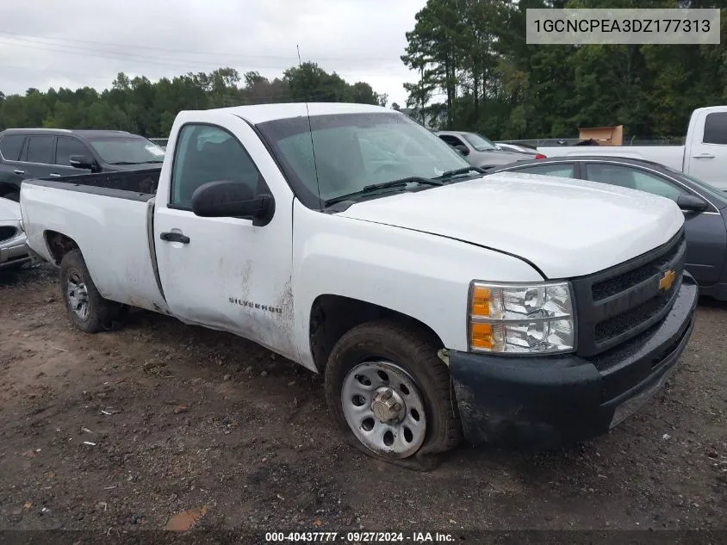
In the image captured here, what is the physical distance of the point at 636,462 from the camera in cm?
315

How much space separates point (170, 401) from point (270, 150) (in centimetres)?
185

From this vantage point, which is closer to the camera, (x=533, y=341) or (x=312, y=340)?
(x=533, y=341)

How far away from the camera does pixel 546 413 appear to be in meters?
2.52

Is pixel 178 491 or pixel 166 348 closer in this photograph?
pixel 178 491

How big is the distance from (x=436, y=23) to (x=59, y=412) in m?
52.2

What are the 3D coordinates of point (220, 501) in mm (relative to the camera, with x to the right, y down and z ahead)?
(-705, 1134, 2979)

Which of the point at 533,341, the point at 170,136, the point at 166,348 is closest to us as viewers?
the point at 533,341

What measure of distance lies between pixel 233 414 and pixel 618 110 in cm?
3783

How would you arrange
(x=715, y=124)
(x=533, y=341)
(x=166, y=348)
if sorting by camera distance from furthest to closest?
(x=715, y=124) → (x=166, y=348) → (x=533, y=341)

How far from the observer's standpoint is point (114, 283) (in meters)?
4.74

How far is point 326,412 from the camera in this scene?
3.79 metres

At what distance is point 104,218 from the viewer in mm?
4576

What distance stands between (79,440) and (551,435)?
2.73m

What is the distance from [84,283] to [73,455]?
208 centimetres

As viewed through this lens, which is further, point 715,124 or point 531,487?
point 715,124

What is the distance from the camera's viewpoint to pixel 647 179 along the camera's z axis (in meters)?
5.74

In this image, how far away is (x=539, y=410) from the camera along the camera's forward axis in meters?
2.52

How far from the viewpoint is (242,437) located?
3553 millimetres

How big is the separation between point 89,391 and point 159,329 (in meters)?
1.26

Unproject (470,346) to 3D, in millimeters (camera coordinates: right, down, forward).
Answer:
(461, 319, 2590)

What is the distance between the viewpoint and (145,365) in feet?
15.4

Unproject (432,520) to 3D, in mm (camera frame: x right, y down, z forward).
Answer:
(318, 1139, 2763)
